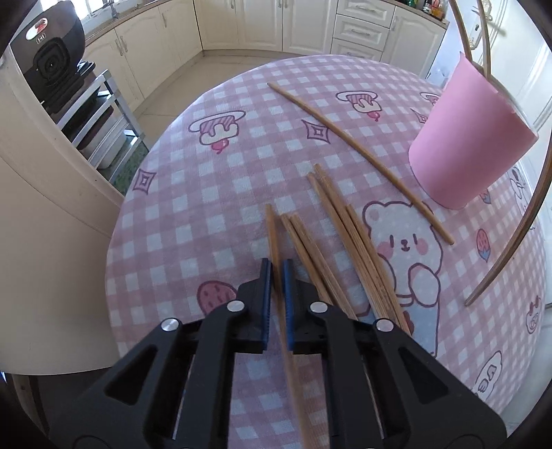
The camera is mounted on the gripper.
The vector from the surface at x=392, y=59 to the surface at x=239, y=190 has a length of 70 in.
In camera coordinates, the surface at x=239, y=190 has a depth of 6 in.
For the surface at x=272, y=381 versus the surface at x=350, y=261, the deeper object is the surface at x=350, y=261.
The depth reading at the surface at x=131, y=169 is 26 in.
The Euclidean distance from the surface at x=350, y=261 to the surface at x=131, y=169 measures 33 in.
